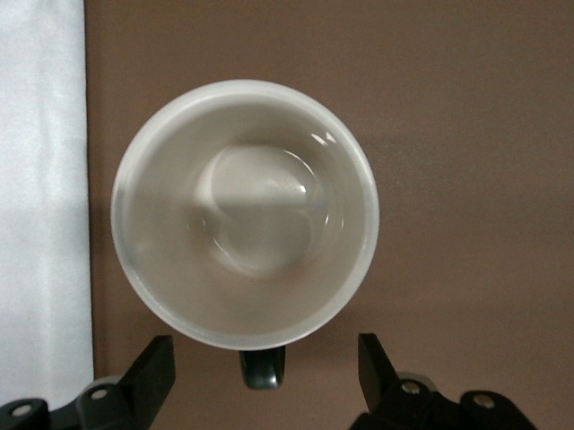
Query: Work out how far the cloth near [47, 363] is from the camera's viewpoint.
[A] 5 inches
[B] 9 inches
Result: B
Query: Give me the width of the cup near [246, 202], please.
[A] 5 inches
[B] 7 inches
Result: A
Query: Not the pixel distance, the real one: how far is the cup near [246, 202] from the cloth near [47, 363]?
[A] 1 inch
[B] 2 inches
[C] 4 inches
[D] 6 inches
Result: D
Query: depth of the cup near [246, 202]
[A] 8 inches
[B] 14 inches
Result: A
